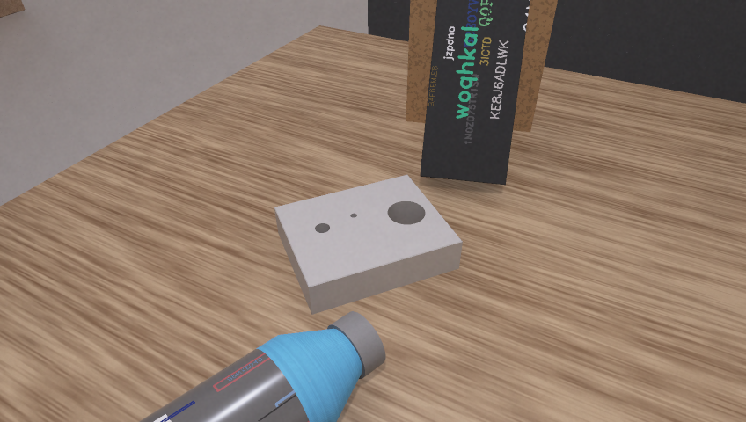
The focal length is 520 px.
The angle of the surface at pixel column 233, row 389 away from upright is 88 deg.
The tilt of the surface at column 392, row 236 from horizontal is 0 deg.
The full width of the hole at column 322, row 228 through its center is 10 mm.
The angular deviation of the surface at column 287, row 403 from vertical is 49 deg.
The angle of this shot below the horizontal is 38 deg.
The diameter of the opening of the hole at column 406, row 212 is 25 mm.
